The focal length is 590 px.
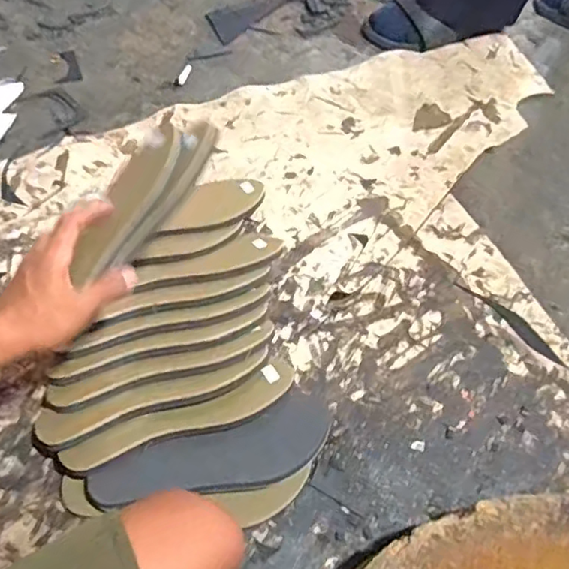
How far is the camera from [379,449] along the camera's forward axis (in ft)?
2.088

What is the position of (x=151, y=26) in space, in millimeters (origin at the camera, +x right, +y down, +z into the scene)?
(-224, -434, 996)

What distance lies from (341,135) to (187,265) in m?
0.330

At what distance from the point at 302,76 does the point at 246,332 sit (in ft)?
1.571

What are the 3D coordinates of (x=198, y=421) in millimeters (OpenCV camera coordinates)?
(-90, 143, 619)

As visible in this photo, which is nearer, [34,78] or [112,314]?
[112,314]

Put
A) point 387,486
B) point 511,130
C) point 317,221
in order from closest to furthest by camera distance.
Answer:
point 387,486, point 317,221, point 511,130

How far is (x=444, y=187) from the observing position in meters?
0.827

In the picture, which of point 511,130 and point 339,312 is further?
point 511,130

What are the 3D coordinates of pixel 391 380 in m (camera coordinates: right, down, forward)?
(0.123, 0.111, 0.679)

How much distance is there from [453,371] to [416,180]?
11.32 inches

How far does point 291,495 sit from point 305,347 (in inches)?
6.81

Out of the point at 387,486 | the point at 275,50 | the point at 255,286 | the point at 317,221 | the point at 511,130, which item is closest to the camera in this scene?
the point at 387,486

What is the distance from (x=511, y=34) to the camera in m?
0.990

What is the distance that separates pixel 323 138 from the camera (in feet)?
2.857

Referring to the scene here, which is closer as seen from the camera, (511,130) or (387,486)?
(387,486)

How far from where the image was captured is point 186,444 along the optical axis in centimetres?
61.2

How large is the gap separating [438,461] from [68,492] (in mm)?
390

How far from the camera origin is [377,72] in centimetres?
94.5

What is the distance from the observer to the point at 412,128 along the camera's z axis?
0.886 meters

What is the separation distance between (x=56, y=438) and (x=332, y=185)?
476 mm

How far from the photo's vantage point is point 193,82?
0.940 metres

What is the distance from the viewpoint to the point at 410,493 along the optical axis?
0.616 m
